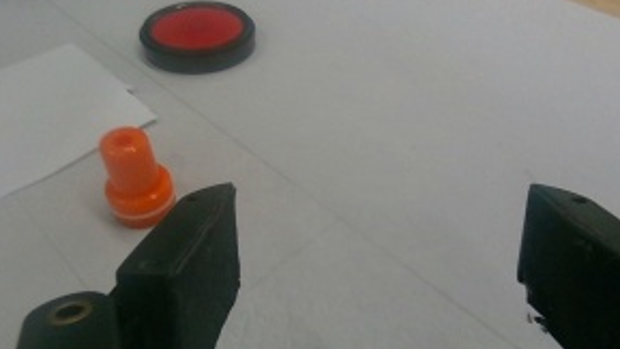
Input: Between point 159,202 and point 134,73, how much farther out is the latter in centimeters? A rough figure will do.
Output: Something like 9 centimeters.
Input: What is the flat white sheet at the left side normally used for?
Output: It looks like paper, which is normally used for writing or printing on.
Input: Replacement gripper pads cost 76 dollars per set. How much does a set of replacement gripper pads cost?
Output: 76 dollars
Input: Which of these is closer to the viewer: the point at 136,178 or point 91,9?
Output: Looks like the point at 136,178.
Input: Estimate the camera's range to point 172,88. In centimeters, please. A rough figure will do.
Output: 27 centimeters.
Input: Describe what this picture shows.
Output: Two black gripper fingers reach over a pale surface that holds a small orange stepped object, a round black object with a red top, and some white paper-like sheets.
